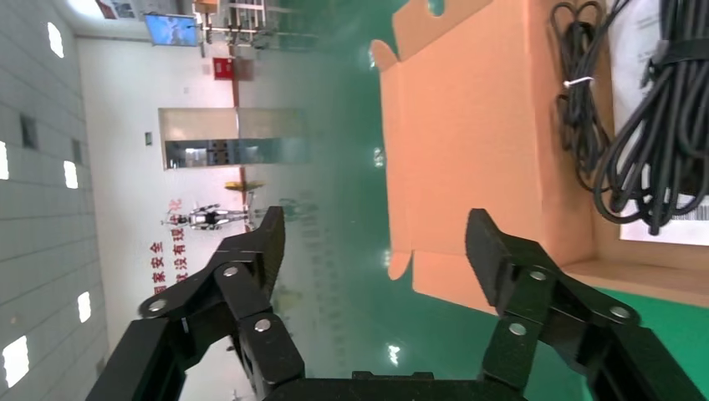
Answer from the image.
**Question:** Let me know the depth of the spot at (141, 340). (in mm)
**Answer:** 87 millimetres.

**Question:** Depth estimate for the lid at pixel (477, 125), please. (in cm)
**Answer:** 33.6 centimetres.

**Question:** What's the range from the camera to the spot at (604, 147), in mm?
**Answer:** 262 millimetres.

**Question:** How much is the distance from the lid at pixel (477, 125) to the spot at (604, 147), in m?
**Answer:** 0.105 metres.

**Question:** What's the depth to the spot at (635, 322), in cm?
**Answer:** 9.5 centimetres.

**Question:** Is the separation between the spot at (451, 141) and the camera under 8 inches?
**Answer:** No.

